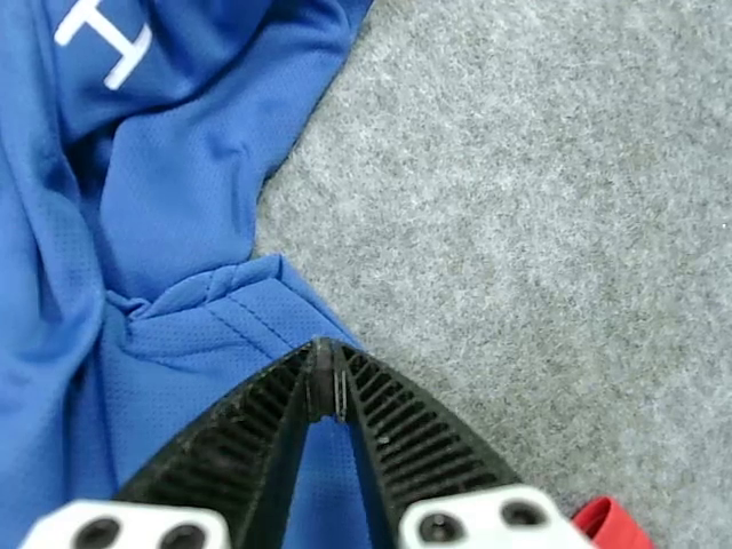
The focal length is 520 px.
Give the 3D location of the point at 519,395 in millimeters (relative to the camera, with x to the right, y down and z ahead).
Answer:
(52, 40, 162)

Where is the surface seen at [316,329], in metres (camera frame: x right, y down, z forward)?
(-0.010, 0.018, 0.147)

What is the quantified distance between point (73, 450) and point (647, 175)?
190 mm

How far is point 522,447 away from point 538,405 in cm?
1.4

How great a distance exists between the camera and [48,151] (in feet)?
0.403

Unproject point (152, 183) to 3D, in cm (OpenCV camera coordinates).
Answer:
(-5.4, -2.3, 14.0)

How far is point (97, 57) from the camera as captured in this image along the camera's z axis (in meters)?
0.126

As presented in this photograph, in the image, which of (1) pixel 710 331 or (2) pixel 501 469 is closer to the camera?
(2) pixel 501 469

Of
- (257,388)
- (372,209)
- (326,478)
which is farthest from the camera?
(372,209)

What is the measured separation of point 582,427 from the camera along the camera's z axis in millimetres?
164

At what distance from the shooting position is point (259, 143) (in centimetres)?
15.4

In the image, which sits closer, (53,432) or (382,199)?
(53,432)

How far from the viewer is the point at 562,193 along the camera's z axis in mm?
174

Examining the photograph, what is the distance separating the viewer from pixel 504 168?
6.79 inches

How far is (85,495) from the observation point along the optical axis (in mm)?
116

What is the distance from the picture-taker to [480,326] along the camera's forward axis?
164mm

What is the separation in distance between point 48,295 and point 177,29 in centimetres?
7.5

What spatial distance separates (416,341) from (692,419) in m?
0.095

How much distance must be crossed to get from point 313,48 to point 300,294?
3.02 inches

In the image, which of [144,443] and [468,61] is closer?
[144,443]

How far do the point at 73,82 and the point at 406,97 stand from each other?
97 millimetres

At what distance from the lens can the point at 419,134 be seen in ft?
0.556

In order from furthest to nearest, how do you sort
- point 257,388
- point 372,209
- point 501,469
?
point 372,209, point 257,388, point 501,469
